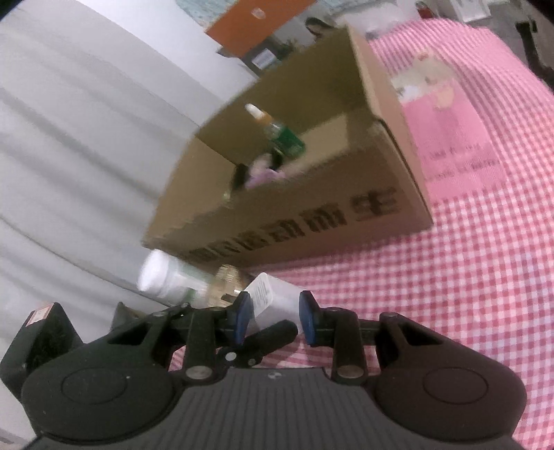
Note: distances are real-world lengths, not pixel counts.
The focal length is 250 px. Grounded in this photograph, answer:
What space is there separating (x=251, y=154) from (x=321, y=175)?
0.292 m

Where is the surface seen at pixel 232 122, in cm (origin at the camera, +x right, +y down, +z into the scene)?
(-6.3, -17.3, 36.2)

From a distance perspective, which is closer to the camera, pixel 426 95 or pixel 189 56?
pixel 426 95

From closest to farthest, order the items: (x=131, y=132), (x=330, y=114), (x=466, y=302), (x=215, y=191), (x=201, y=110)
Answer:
(x=466, y=302) < (x=330, y=114) < (x=215, y=191) < (x=131, y=132) < (x=201, y=110)

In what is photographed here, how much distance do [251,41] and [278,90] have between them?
0.800 meters

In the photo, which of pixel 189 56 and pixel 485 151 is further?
pixel 189 56

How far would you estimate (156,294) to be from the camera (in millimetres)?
245

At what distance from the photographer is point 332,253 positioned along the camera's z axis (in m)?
0.228

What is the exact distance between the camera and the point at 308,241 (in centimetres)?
21.9

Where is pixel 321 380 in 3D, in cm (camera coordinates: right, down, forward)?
(1.1, 3.5, 5.5)

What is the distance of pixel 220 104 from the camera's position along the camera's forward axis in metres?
1.279

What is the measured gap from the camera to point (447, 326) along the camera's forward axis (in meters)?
0.133

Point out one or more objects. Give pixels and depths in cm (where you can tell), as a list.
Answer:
- charger (277, 301)
- box (312, 215): 18.4 cm

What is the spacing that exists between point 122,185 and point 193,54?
847 millimetres

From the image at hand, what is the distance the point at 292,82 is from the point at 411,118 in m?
0.156

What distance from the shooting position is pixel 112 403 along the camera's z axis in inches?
1.51

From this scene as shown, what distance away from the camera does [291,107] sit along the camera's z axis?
32.5cm

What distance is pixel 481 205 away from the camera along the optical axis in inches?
5.77
